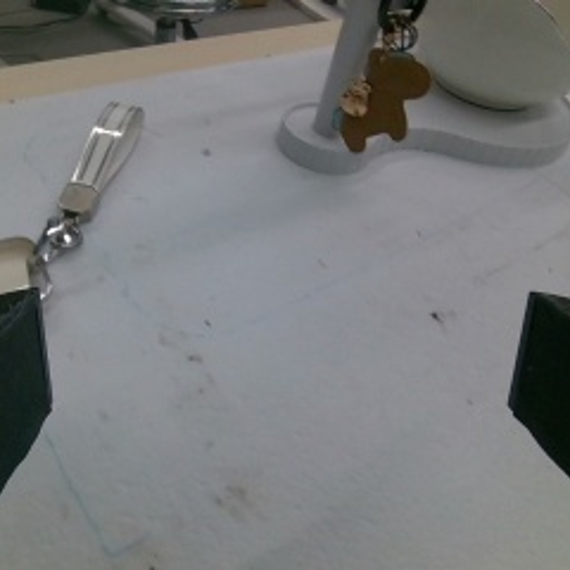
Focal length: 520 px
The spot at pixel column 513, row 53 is 0.060 m above the table.
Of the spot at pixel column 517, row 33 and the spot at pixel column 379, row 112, the spot at pixel column 379, row 112 is lower.
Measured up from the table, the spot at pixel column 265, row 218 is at 0.000 m.
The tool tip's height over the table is 0.083 m.
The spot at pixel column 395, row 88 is 0.056 m above the table.
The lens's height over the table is 0.169 m.
